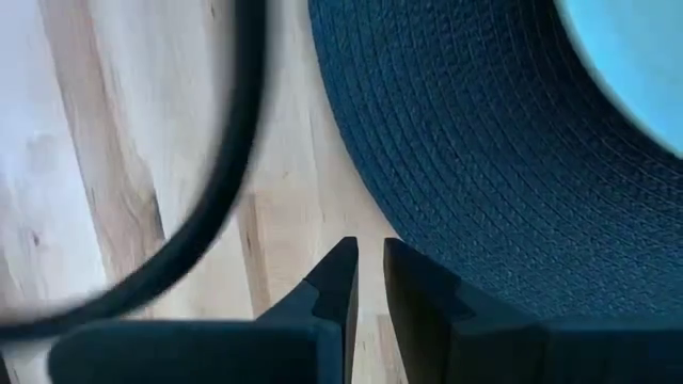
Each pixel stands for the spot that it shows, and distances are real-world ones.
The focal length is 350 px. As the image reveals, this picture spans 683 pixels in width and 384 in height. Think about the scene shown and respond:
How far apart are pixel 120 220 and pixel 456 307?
0.631ft

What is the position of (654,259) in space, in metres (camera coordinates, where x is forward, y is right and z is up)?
(0.140, 0.127, -0.026)

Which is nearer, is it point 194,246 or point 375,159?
point 375,159

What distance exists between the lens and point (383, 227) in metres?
0.161

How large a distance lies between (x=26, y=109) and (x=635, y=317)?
318 mm

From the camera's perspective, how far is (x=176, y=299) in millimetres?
193

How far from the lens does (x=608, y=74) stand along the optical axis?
10.6cm

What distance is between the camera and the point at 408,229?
15.7cm

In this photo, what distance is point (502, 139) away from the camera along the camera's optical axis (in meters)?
0.143

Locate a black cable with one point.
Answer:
(215, 203)

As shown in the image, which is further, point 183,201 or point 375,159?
point 183,201

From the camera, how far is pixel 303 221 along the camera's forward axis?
16.8 cm

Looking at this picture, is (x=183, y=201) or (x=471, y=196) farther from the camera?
(x=183, y=201)

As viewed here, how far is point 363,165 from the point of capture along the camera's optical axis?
0.510 ft

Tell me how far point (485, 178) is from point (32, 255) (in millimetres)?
259

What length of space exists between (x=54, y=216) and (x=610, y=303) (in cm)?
28.9

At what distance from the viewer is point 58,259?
0.204 metres

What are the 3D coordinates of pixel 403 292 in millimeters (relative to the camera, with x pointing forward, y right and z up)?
(85, 15, -24)
